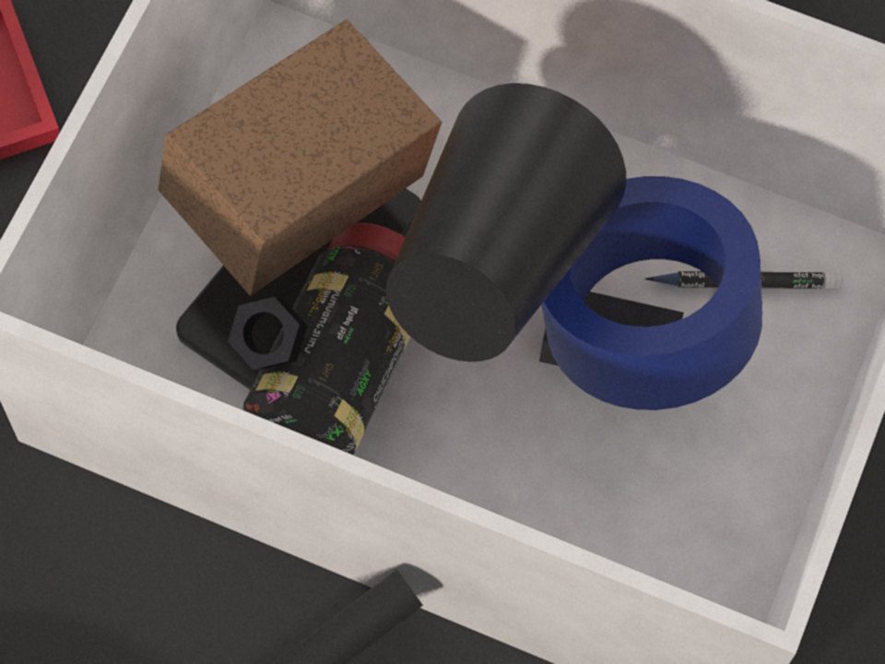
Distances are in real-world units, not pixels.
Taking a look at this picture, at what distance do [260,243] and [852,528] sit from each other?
1.126 ft

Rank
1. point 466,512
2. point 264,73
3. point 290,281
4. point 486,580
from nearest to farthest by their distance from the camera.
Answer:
point 466,512 → point 486,580 → point 264,73 → point 290,281

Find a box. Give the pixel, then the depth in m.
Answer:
[297,155], 1.088 m

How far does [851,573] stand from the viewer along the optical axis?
113.8 cm

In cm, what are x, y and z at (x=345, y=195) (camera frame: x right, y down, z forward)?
(-4.8, -6.8, 109.5)

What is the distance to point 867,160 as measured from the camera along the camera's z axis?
1.15 meters

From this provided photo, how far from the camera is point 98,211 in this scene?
1111 mm

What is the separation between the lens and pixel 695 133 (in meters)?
1.20

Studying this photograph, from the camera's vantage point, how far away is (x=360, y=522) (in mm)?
1035

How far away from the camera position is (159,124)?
1155 mm

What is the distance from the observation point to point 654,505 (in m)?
1.15

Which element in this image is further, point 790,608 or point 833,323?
point 833,323

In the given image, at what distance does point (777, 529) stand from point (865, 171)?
0.19 meters

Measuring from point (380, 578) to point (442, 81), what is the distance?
0.30m

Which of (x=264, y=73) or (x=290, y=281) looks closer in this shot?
(x=264, y=73)

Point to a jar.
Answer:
[337,343]

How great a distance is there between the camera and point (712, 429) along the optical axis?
1164 mm

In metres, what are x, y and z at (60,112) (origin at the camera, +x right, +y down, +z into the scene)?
(-0.213, -0.122, 1.231)

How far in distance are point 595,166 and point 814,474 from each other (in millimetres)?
231
